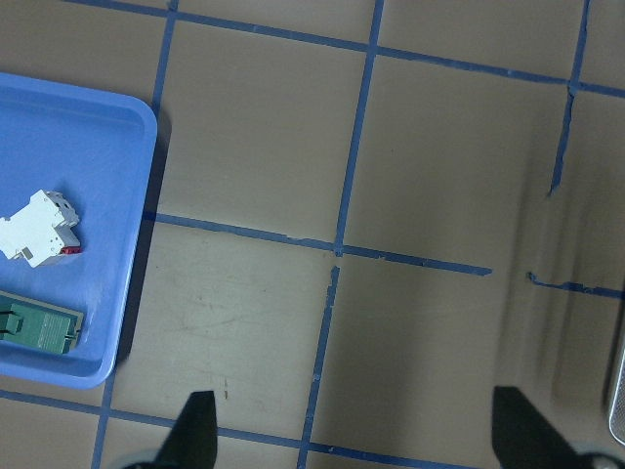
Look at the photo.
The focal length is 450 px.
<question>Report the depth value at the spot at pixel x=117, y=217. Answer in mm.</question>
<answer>about 534 millimeters</answer>
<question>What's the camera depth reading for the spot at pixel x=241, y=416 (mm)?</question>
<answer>about 540 millimeters</answer>
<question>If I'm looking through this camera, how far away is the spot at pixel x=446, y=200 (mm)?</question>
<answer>about 539 millimeters</answer>
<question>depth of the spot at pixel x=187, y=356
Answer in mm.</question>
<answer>about 538 millimeters</answer>
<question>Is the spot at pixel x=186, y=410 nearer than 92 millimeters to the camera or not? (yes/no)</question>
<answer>no</answer>
